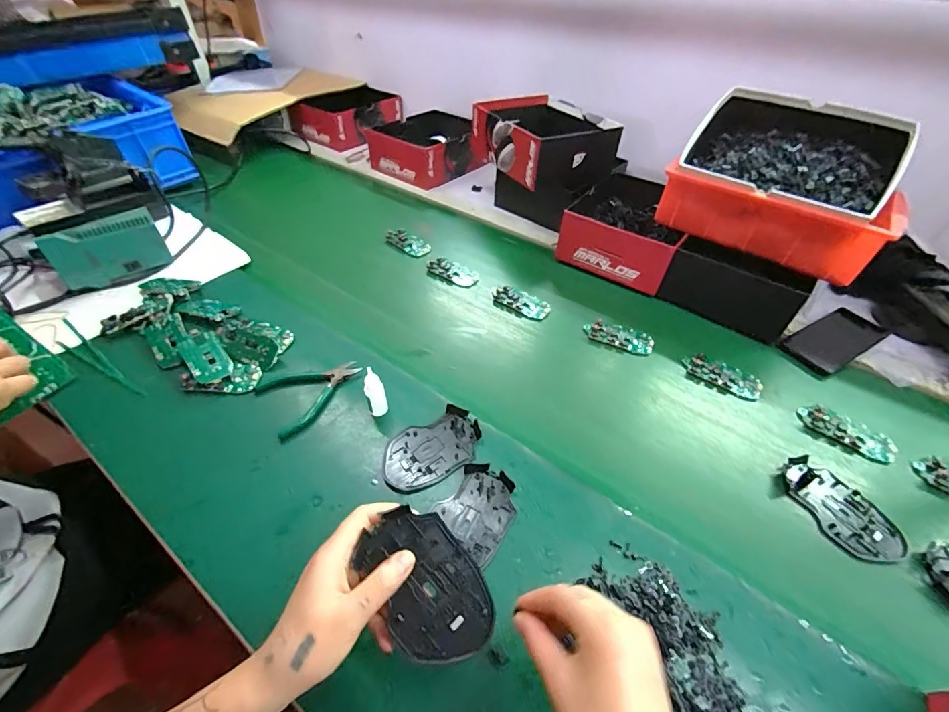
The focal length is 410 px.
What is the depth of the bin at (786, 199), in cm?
60.1
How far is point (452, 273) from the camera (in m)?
0.71
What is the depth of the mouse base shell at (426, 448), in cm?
46.3
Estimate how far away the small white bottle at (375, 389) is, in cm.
47.7
